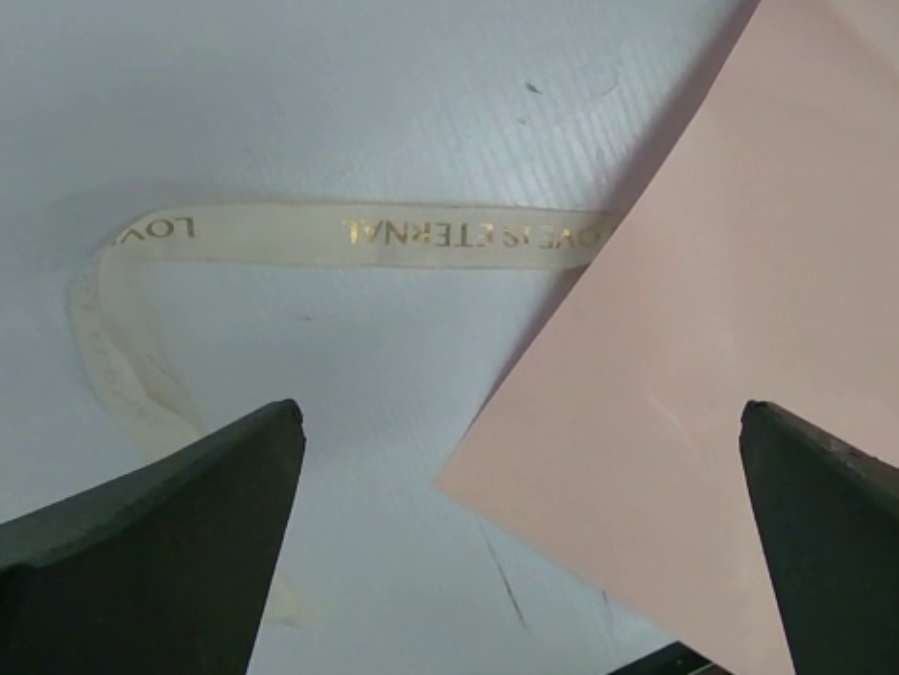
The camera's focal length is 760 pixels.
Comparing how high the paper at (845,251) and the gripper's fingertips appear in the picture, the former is higher.
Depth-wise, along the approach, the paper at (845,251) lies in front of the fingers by 6.4 in.
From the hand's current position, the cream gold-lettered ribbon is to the left.
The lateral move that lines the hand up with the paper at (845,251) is 5.7 in right.
